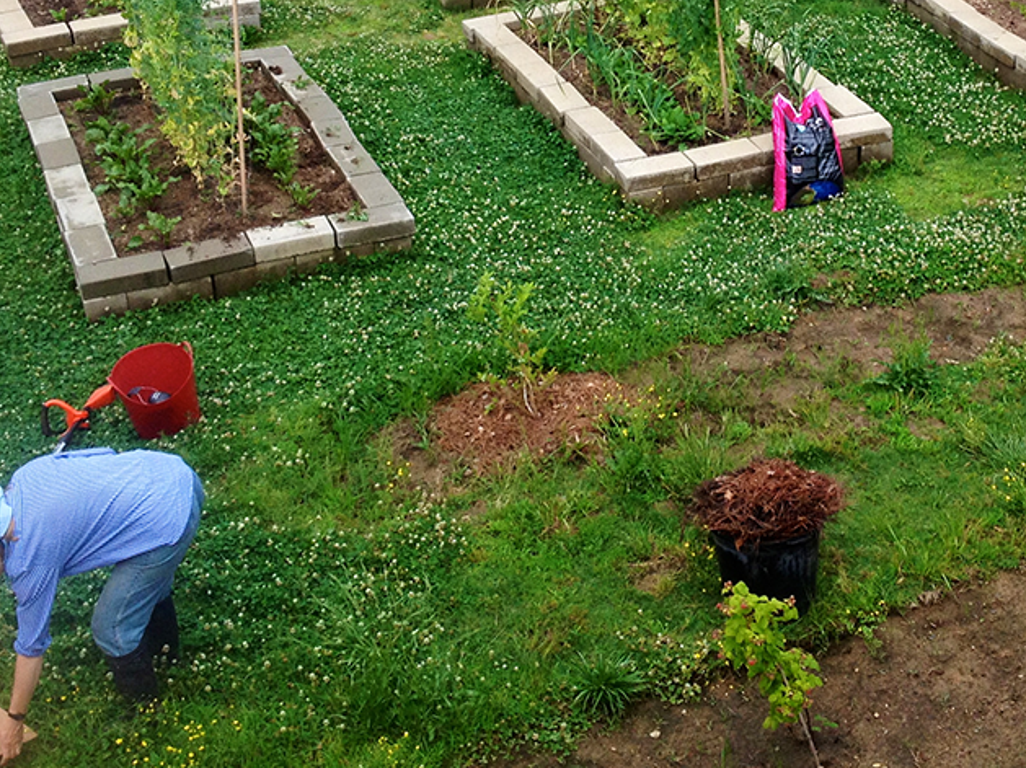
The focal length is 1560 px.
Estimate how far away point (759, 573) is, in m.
5.180
